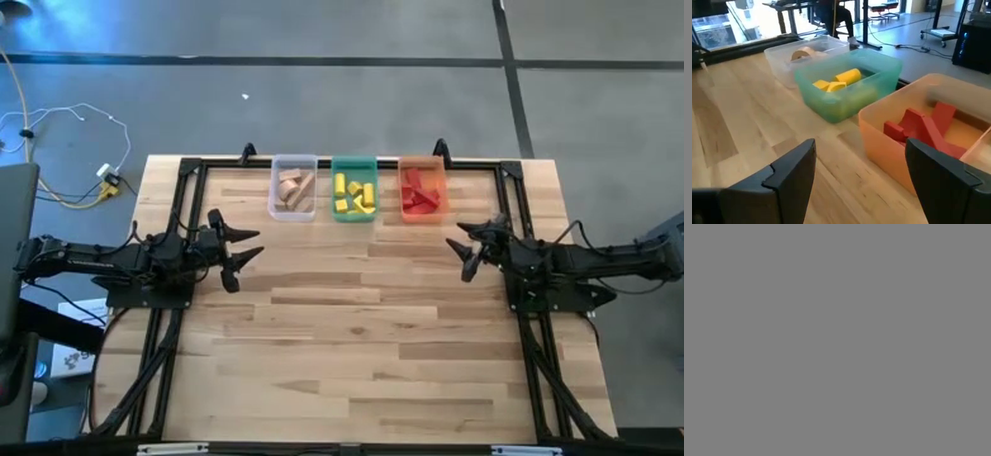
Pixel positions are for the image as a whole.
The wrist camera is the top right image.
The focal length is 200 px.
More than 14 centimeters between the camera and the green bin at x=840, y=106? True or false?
True

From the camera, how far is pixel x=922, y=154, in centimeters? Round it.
9 centimeters

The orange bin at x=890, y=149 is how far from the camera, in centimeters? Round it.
22 centimeters

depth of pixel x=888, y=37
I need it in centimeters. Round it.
363 centimeters

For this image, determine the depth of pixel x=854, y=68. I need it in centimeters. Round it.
49 centimeters

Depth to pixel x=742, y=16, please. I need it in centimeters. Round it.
321 centimeters

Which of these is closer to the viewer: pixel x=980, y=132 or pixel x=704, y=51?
Pixel x=980, y=132

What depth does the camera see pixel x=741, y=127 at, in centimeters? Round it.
36 centimeters

